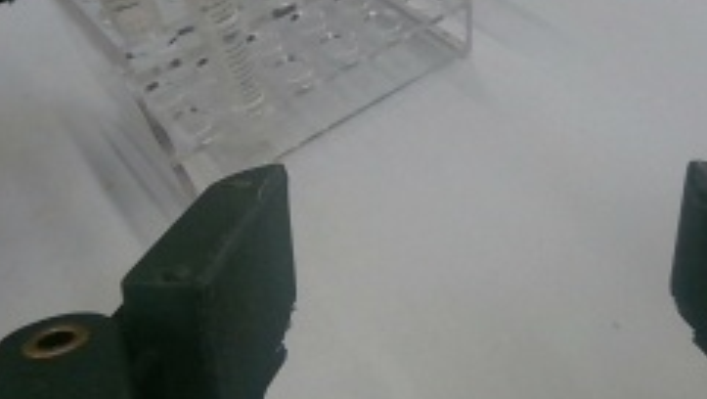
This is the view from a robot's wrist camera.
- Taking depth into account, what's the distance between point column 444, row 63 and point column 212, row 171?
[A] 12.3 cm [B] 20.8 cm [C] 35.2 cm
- A
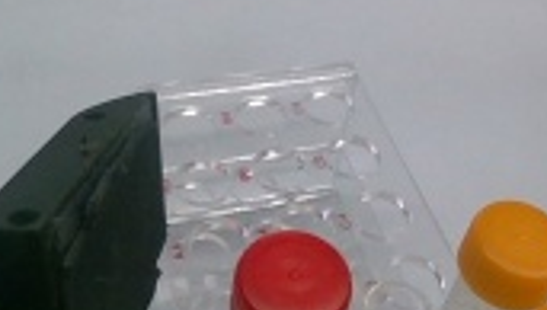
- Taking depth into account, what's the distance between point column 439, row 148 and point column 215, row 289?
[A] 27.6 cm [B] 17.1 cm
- B
